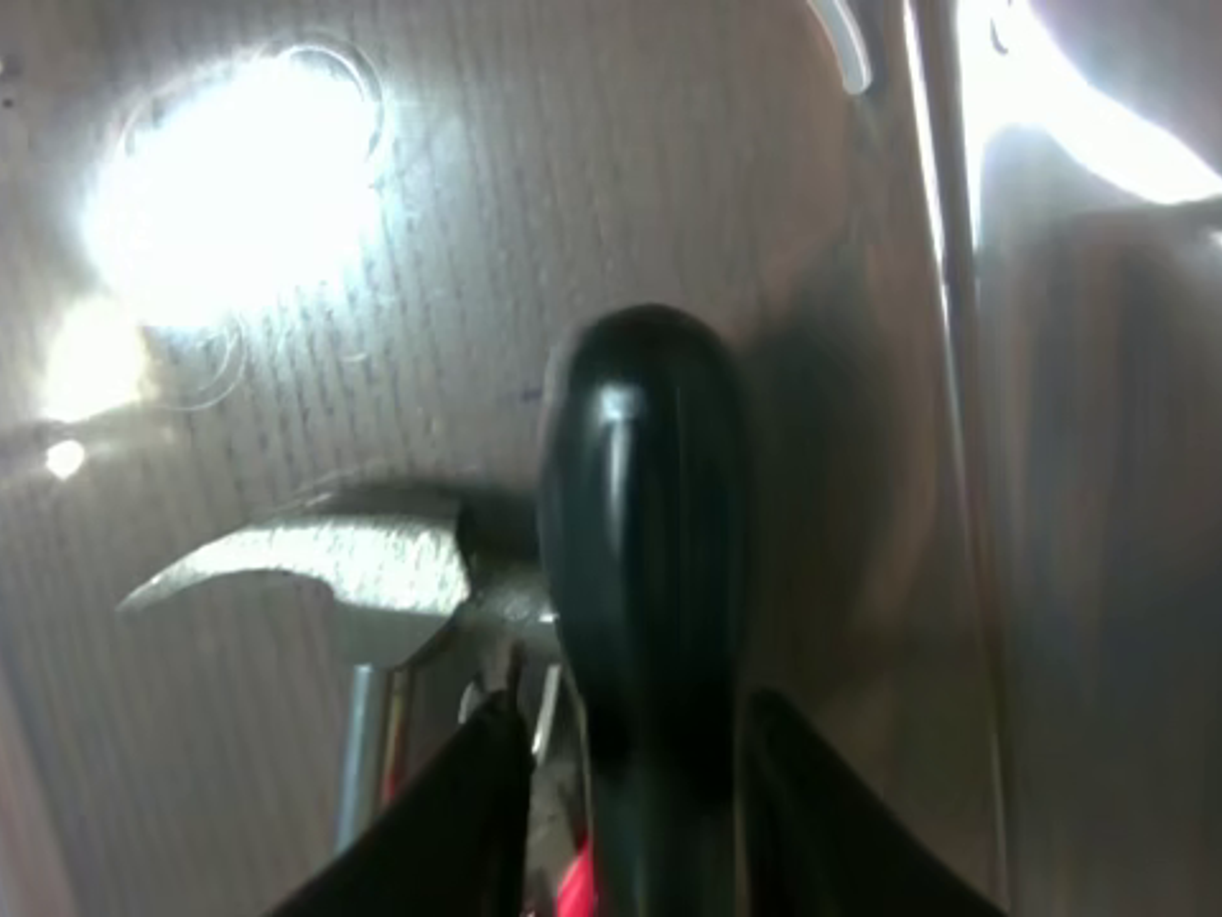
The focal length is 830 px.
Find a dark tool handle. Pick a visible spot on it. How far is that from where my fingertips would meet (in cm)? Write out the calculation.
Where the fingertips would meet: at (629, 758), depth ~ 9.5 cm
Dark tool handle: at (642, 497), depth ~ 7.9 cm
Forward = object depth - fingertip depth = 7.9 - 9.5 = -1.6 cm
Right of the fingertips ~ 0.1 cm
Down from the fingertips ~ -3.1 cm
Distance = sqrt(forward**2 + right**2 + down**2) = sqrt((-1.6)**2 + 0.1**2 + (-3.1)**2) = 3.5 cm
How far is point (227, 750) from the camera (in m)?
0.133
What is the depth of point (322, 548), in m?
0.115
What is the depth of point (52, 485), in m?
0.127
